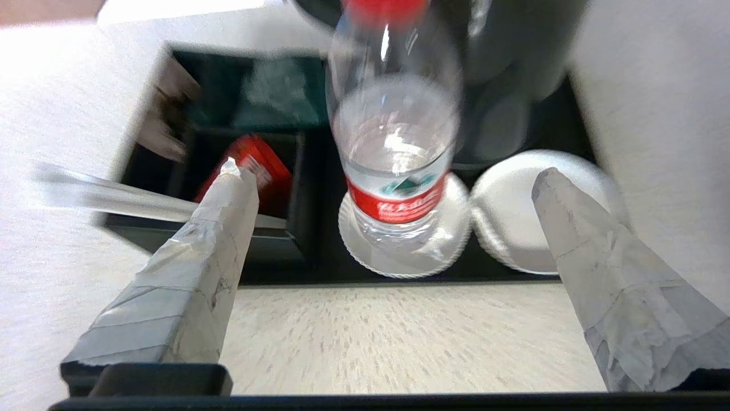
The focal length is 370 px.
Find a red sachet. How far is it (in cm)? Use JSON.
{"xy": [249, 150], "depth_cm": 27.6}
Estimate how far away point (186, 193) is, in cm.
27.5
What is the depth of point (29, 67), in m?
0.498
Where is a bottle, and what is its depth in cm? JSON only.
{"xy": [394, 70], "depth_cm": 15.2}
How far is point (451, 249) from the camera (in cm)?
27.6
